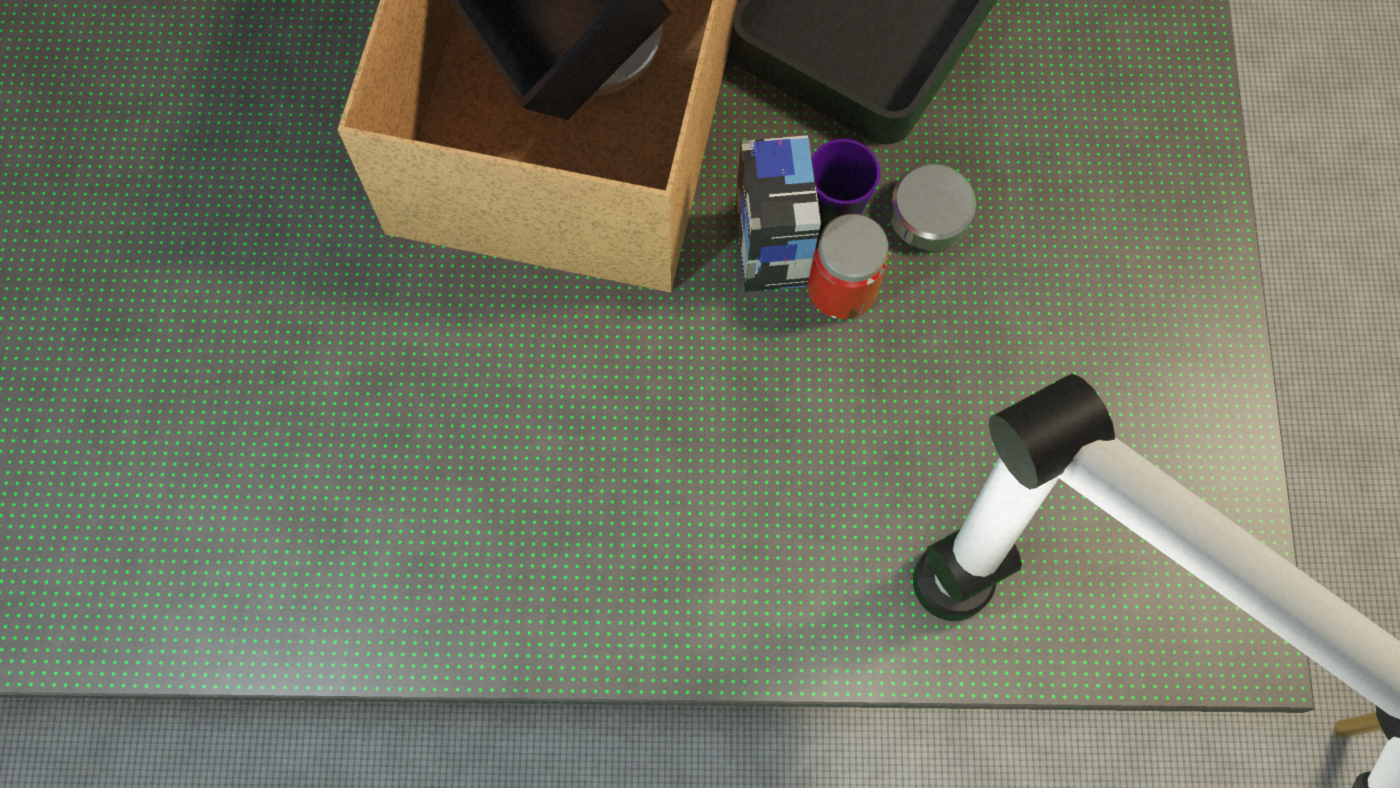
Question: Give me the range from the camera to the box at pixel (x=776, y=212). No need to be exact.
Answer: 1.3 m.

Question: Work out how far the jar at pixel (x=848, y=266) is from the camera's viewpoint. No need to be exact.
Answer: 1.4 m.

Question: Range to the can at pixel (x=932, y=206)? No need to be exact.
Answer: 1.5 m.

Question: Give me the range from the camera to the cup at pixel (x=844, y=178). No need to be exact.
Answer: 1.5 m.

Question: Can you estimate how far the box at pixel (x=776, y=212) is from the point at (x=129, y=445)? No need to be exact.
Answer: 0.7 m.

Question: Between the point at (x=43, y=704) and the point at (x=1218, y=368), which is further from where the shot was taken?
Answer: The point at (x=43, y=704).

